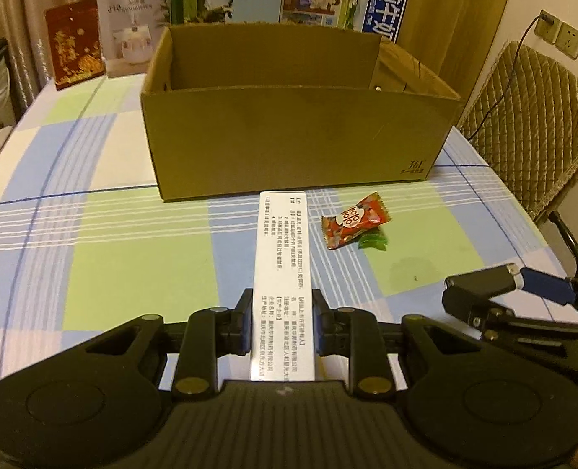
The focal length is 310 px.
The scene depth at the green candy near (372, 241) is 32.1cm.
Looking through the camera, the red candy packet near (355, 220) is about 30.4cm away.
In this image, the depth of the open brown cardboard box near (292, 130) is roughly 28.3cm.
A straight line from the quilted chair near (539, 121) to the open brown cardboard box near (292, 130) would be 80.9cm long.
Measured in 3D, the distance from the red candy packet near (355, 220) to the green candy near (372, 241) is 3.6cm.
The Euclidean distance from the spot at pixel (349, 292) to the long white printed medicine box near (281, 256) measures 15.5cm.
Seen from the camera, of the spot at pixel (218, 9) and the long white printed medicine box near (281, 256) the further one is the spot at pixel (218, 9).
The distance from the camera to the spot at pixel (349, 292) is 28.2cm.
